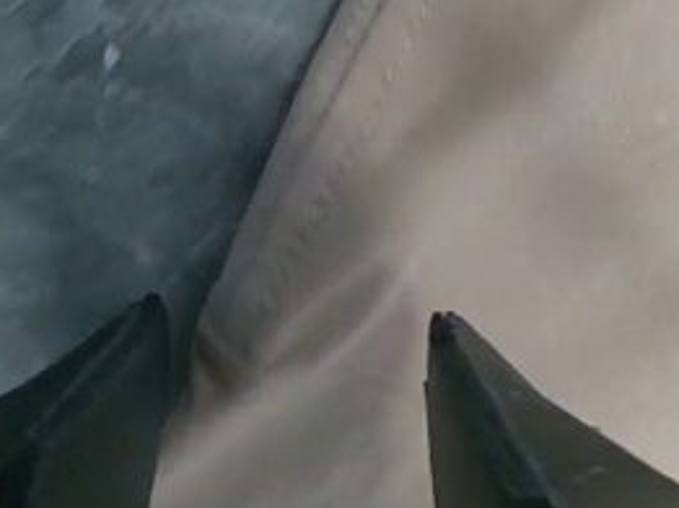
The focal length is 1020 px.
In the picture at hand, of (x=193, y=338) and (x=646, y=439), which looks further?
(x=646, y=439)

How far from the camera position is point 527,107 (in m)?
0.162

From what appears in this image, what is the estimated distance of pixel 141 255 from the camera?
0.497 ft

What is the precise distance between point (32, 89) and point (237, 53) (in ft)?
0.094

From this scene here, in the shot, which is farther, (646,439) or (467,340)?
(646,439)

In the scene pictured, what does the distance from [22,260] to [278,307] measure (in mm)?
40

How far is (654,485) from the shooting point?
8.8cm

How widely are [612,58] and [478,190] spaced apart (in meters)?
0.031

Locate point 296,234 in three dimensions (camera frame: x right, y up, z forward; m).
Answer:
(-0.007, 0.003, 0.158)

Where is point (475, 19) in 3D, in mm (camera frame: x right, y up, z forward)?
(21, 36, 153)

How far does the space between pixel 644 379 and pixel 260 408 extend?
0.077 m

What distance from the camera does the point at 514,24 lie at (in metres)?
0.155

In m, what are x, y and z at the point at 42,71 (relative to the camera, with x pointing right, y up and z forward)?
(-0.040, 0.025, 0.135)

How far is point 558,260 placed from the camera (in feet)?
0.583

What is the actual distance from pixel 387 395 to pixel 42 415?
0.285 ft

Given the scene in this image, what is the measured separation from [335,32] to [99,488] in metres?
0.072

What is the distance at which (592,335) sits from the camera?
188 mm

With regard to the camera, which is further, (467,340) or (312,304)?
(312,304)

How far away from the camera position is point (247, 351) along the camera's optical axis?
164 mm

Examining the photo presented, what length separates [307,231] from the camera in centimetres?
15.9

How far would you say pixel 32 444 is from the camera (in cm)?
9.3

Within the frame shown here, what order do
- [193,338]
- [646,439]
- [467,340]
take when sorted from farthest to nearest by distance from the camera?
[646,439] > [193,338] > [467,340]

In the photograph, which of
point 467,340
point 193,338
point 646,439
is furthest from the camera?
point 646,439
